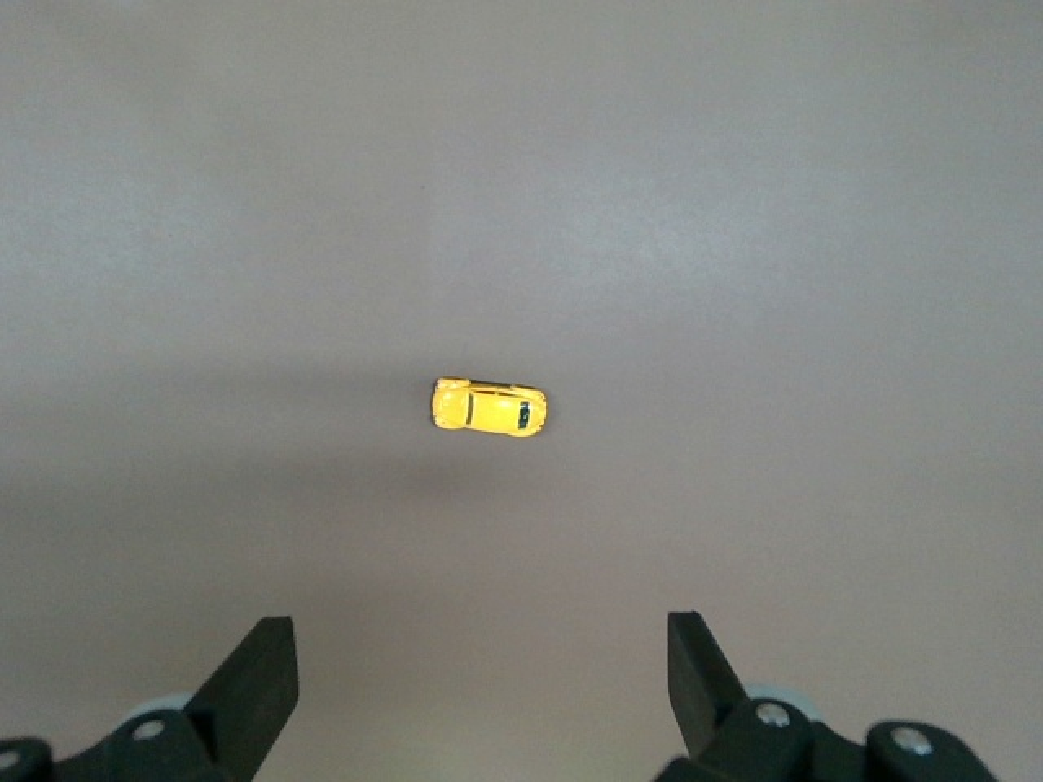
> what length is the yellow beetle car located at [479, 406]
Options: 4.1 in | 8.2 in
4.1 in
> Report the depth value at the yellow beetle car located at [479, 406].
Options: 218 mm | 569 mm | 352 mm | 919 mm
569 mm
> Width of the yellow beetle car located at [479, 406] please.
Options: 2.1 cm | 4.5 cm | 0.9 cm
4.5 cm
